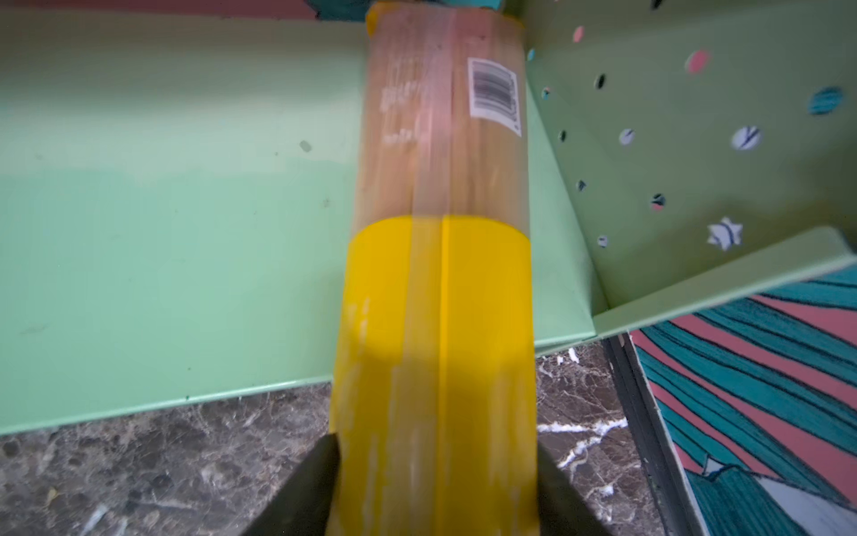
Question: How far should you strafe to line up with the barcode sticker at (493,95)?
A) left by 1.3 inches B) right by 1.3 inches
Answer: B)

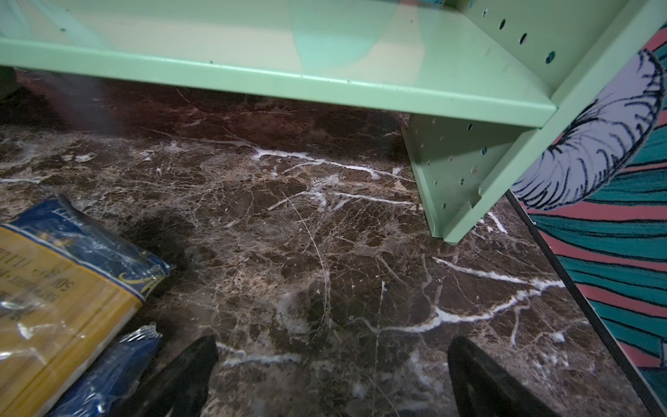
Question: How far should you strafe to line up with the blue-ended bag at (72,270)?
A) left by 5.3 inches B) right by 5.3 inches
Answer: A)

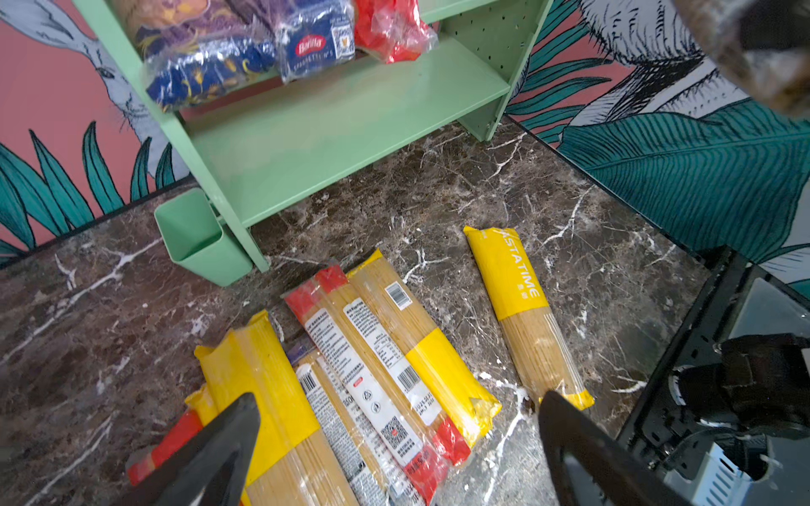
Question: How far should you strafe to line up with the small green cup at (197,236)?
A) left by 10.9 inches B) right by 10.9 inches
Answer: A)

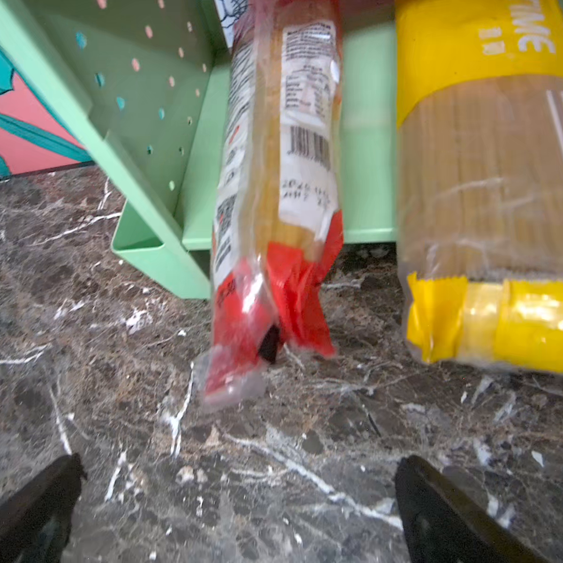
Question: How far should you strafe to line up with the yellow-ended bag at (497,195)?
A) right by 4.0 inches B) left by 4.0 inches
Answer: A)

